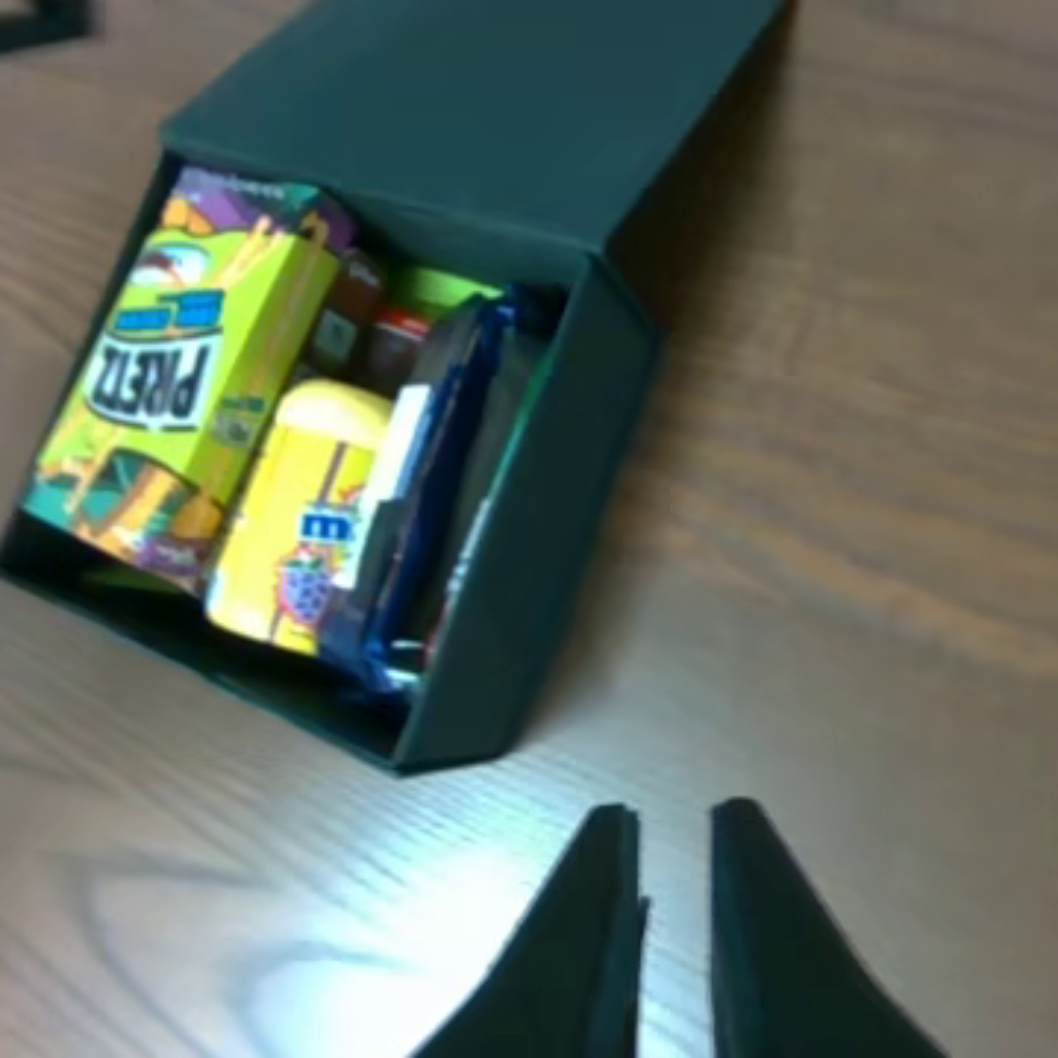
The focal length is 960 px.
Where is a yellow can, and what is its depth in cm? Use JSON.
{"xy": [295, 539], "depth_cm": 32.0}
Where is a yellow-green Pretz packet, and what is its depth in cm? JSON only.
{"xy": [163, 415], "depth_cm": 34.0}
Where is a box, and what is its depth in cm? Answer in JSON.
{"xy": [489, 119], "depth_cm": 35.6}
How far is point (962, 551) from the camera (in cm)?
33.9
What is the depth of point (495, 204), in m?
0.33
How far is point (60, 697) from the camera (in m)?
0.44
